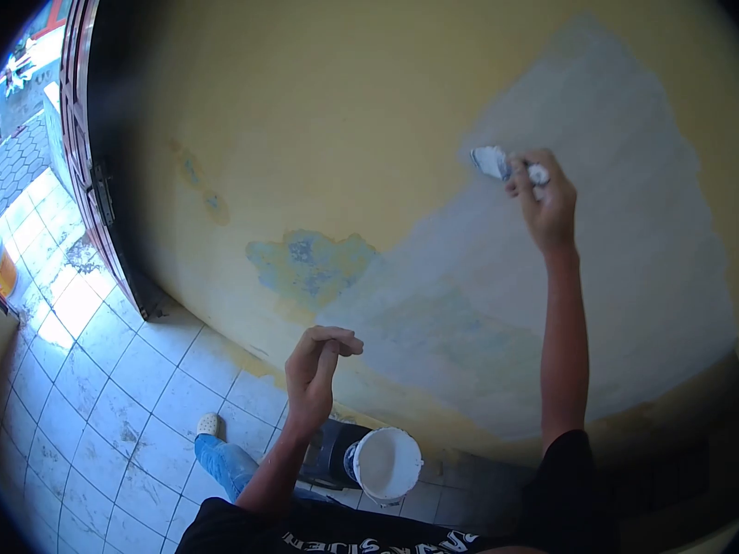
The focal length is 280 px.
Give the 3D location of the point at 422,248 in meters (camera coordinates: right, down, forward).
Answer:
(0.113, -0.063, 0.601)

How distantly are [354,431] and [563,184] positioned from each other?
3.529ft

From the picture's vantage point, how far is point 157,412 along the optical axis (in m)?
0.976

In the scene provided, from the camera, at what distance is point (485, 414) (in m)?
1.156

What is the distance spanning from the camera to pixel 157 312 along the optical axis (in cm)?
123.1

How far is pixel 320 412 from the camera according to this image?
31.8 cm

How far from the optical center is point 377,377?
114.6 cm

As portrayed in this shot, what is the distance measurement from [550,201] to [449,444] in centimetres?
181.4

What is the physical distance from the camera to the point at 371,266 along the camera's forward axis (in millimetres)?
688

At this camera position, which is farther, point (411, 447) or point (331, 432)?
point (331, 432)

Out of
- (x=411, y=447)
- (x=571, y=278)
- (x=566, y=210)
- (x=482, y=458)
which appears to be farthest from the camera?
(x=482, y=458)

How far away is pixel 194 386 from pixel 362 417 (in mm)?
958

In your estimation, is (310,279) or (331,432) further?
(331,432)

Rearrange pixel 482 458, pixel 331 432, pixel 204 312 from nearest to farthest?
pixel 331 432 < pixel 204 312 < pixel 482 458

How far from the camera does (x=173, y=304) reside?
4.357 ft

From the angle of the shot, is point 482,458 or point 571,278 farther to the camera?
point 482,458

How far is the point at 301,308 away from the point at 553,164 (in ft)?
2.724

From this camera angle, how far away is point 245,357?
1.404 metres

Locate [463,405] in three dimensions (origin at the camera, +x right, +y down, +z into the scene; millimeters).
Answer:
(422, 586, 1142)

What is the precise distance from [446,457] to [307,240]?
1.826m

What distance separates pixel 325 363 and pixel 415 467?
88.2 centimetres

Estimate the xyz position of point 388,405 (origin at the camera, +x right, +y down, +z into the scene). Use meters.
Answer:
(0.091, 0.647, 1.315)

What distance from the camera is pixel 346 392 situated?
4.486 ft
